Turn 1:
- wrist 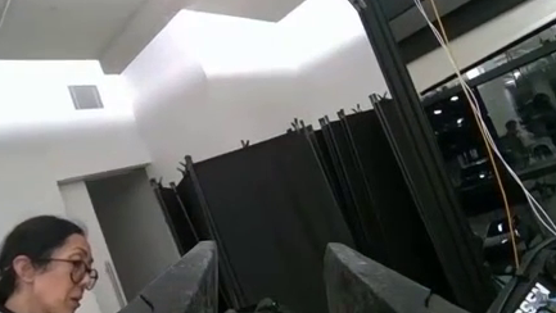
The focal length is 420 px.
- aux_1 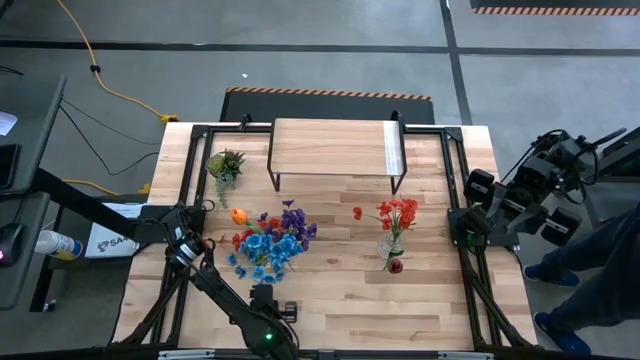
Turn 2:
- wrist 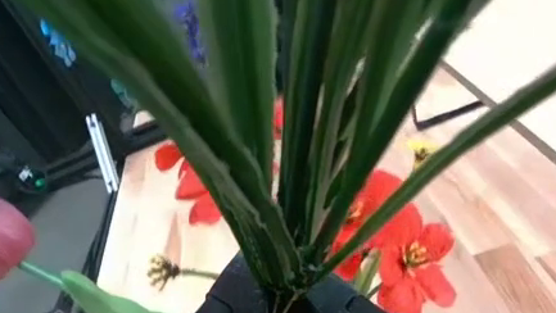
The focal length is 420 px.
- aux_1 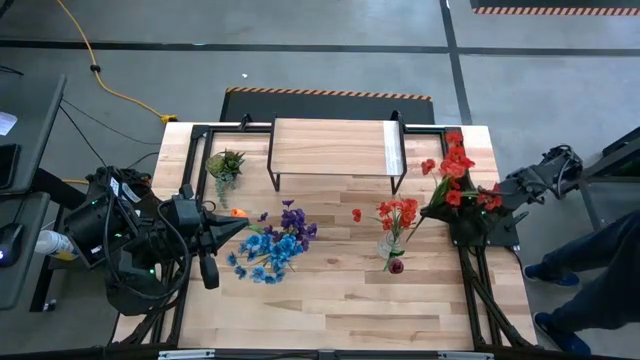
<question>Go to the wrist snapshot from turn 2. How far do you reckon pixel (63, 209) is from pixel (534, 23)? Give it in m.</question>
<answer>about 0.8 m</answer>
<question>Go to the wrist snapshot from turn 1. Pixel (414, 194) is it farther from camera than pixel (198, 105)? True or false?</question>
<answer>false</answer>
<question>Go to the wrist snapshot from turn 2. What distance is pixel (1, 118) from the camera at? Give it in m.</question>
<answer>about 2.4 m</answer>
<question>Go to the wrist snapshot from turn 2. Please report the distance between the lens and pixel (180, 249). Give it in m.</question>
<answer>about 0.6 m</answer>
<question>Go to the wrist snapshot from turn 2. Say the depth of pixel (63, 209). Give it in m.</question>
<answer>about 0.8 m</answer>
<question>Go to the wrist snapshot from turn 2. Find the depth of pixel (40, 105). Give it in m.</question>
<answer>about 2.7 m</answer>
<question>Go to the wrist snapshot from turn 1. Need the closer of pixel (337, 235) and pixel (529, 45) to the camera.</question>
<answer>pixel (337, 235)</answer>
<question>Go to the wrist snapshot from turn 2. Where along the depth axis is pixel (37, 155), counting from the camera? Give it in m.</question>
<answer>about 2.7 m</answer>
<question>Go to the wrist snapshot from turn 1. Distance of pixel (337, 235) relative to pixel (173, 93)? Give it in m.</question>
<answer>about 1.8 m</answer>
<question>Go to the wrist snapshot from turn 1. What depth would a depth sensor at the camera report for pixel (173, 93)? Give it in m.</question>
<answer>about 3.5 m</answer>
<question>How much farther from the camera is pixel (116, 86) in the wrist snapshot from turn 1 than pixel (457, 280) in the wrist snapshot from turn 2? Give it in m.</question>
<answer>3.5 m</answer>
